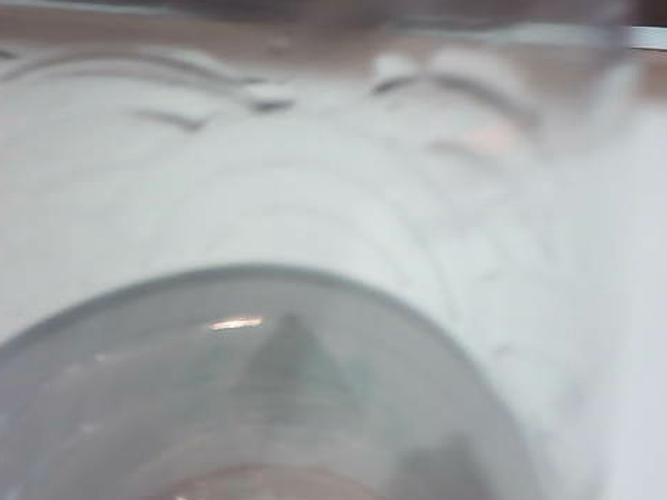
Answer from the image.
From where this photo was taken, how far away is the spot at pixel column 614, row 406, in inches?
9in

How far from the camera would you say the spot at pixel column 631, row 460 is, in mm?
204mm

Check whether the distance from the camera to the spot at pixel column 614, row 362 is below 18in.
yep

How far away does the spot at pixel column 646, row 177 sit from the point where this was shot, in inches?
13in

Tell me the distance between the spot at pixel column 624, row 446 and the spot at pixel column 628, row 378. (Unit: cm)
3cm

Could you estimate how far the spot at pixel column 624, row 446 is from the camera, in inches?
8in

